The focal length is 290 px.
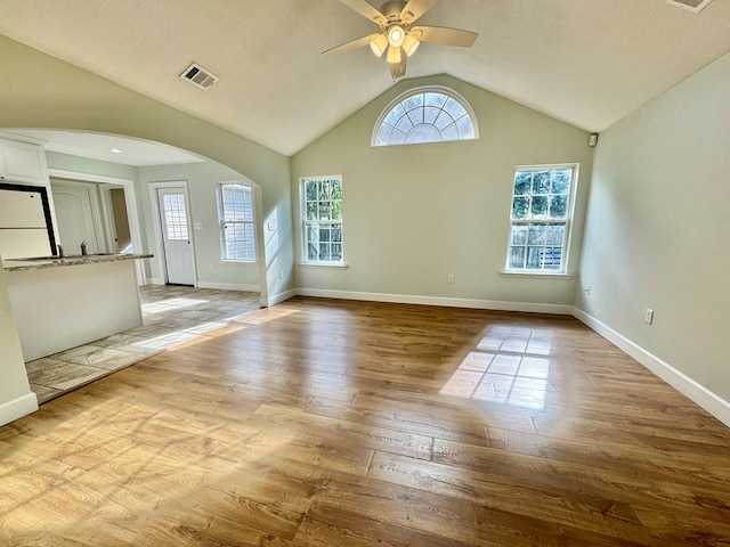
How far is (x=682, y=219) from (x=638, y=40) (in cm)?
141

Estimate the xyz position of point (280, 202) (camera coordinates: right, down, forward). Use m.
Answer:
(-1.41, -1.18, 4.78)

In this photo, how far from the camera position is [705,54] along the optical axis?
2045 millimetres

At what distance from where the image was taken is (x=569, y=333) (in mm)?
3465

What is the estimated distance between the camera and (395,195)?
15.1ft

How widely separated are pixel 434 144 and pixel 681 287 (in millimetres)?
3239

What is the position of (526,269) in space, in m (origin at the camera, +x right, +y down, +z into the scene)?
(2.40, -0.06, 4.28)

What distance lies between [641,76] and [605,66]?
0.30 meters

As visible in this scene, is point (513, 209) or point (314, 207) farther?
point (314, 207)

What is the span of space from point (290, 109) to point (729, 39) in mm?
3830

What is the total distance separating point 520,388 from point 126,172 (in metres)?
7.36

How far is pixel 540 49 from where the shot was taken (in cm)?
262

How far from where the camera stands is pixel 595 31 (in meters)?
2.15

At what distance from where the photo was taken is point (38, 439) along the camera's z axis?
1.75 metres

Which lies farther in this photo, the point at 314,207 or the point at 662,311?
the point at 314,207

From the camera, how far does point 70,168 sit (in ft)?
15.4

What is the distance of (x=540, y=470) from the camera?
152cm

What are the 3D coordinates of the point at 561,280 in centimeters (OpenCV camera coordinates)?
(282, 11, 412)

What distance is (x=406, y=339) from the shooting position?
331cm

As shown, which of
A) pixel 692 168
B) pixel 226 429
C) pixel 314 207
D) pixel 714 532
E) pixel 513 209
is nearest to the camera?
pixel 714 532

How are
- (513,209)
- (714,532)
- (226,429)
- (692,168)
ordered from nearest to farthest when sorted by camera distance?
1. (714,532)
2. (226,429)
3. (692,168)
4. (513,209)

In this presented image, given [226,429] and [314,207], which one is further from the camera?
[314,207]

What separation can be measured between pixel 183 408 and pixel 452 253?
12.5 ft
